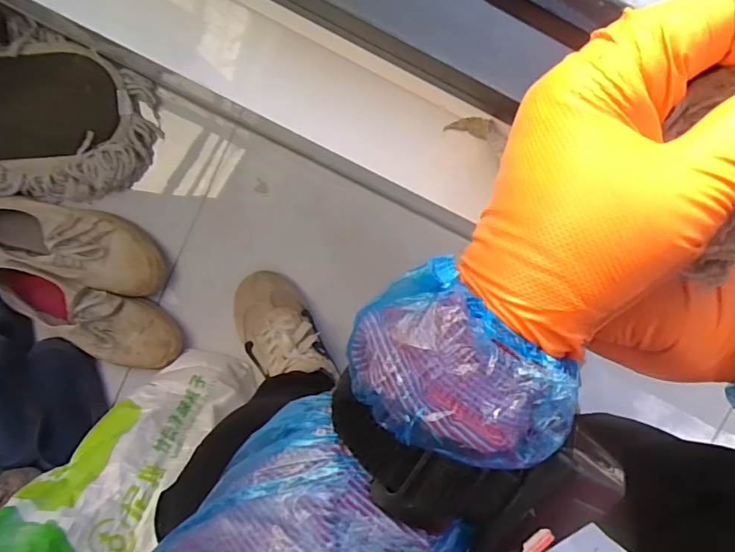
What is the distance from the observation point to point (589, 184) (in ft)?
0.476

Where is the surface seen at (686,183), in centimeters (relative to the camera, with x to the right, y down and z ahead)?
(8.8, -2.5, 13.7)

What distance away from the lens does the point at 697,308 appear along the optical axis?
9.68 inches

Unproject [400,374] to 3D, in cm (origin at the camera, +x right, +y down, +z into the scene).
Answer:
(1.0, 3.0, 15.6)

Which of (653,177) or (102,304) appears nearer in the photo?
(653,177)

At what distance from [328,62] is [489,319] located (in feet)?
0.639

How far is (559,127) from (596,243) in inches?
1.45

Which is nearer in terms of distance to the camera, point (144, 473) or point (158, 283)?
point (144, 473)

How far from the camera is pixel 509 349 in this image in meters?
0.157

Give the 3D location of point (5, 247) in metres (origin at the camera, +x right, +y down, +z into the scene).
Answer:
(-0.478, -0.038, 0.683)

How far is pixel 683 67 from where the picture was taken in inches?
5.70

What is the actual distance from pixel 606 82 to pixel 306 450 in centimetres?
15.3

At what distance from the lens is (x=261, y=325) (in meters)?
0.638

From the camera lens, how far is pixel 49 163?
66.7 cm

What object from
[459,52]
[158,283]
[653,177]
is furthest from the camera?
[158,283]

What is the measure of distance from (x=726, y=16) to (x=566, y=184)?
0.210 ft

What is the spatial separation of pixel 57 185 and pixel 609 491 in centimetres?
74.5

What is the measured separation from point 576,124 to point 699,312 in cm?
15.6

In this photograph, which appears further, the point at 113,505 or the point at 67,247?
the point at 67,247

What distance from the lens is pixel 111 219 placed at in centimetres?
65.8

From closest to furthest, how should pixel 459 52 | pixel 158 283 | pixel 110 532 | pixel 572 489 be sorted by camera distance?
pixel 572 489
pixel 459 52
pixel 110 532
pixel 158 283

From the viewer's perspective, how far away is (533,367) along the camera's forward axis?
0.155 m

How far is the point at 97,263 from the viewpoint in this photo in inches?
25.50
